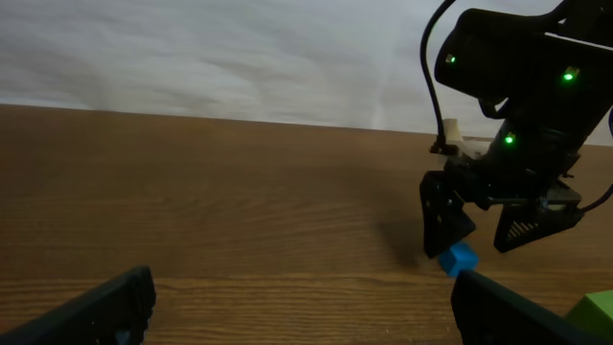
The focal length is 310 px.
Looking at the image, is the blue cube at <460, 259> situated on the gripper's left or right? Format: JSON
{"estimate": "right"}

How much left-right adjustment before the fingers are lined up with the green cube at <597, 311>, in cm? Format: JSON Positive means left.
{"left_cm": -20.2}

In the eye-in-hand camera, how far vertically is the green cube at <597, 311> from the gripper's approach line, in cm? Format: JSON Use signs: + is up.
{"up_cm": -10.8}

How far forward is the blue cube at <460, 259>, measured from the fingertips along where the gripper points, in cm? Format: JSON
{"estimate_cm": 19.8}

